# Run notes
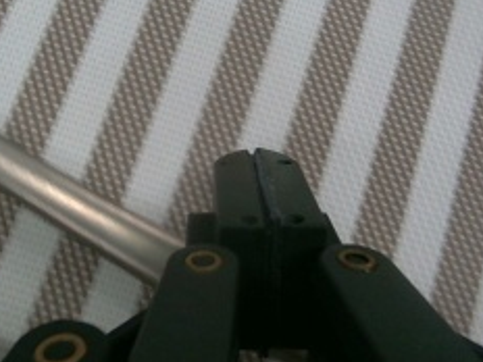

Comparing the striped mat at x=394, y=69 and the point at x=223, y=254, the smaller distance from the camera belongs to the point at x=223, y=254.
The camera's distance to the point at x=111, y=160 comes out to 11 cm.
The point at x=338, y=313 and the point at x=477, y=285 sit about 7 cm from each other.
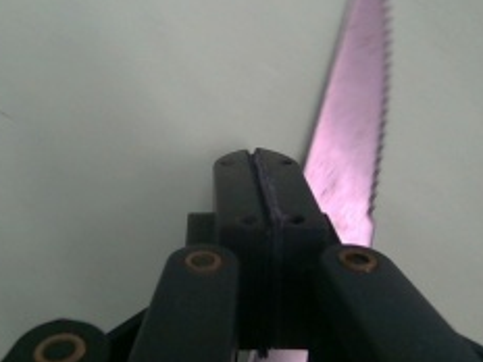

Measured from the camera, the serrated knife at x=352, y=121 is 11 cm away.
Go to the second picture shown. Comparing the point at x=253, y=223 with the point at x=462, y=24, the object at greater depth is the point at x=462, y=24.
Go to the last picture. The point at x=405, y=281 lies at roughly 7 cm from the camera.
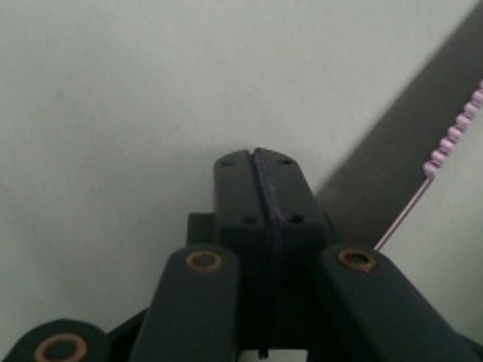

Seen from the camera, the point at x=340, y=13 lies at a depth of 11 cm.
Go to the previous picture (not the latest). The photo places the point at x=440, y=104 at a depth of 12 cm.
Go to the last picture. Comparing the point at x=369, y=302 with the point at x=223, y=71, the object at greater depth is the point at x=223, y=71.
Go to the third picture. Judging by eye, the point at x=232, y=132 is 11 cm from the camera.
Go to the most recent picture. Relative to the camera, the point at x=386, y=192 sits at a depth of 11 cm.
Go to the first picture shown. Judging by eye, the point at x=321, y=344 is 7 cm from the camera.
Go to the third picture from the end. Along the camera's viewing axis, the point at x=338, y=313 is 7 cm out.
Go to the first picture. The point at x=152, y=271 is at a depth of 10 cm.
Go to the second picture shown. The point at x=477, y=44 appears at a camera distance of 12 cm.
